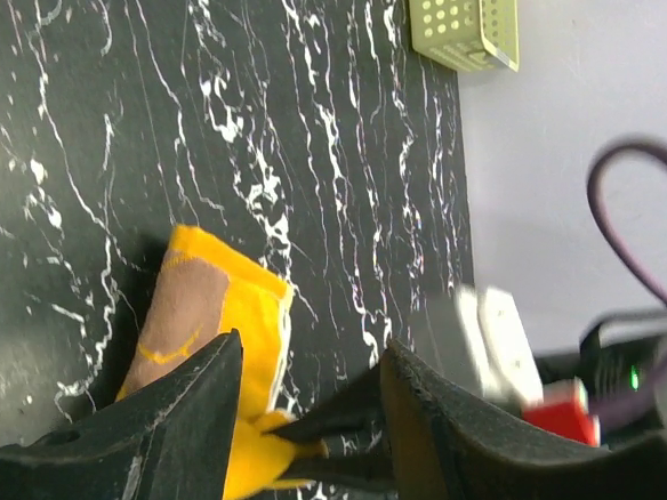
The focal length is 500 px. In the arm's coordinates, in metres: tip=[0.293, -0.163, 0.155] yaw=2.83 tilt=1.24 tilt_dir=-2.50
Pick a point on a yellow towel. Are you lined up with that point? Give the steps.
Yellow towel: pixel (221, 296)
Where the gripper would land if lowered vertically: (46, 321)
Offset right in the image ~ 0.085 m
Offset up in the image ~ 0.010 m
Image right, in the arm's axes = (cos(yaw), sin(yaw)) = (cos(2.83), sin(2.83)) = (-0.952, 0.307)
Image up, in the arm's axes = (-sin(yaw), cos(yaw)) = (-0.307, -0.952)
Move = offset right * image right + offset up * image up = 0.085 * (-0.952, 0.307) + 0.010 * (-0.307, -0.952) = (-0.084, 0.017) m
Target = tip + move = (0.293, -0.163) + (-0.084, 0.017) = (0.209, -0.146) m
Length of the move = sqrt((-0.084)**2 + 0.017**2) = 0.086 m
Lined up (within 0.02 m)? 0.086 >= 0.02, so no
